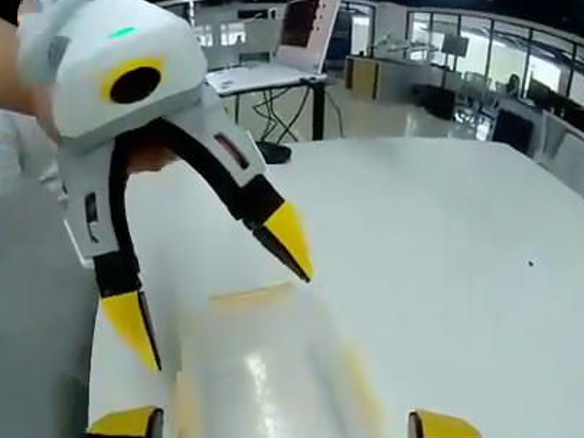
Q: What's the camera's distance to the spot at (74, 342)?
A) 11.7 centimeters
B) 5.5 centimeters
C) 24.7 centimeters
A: C) 24.7 centimeters
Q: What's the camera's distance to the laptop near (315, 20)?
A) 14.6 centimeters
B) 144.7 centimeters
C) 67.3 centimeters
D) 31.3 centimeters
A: C) 67.3 centimeters
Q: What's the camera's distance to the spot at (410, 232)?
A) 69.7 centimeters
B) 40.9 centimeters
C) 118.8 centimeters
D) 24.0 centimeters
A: B) 40.9 centimeters
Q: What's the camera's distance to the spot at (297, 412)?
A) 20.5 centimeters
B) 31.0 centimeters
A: A) 20.5 centimeters
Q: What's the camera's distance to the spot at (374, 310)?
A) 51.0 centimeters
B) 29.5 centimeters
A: B) 29.5 centimeters
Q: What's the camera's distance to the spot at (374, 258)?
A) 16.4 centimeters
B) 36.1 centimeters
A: B) 36.1 centimeters
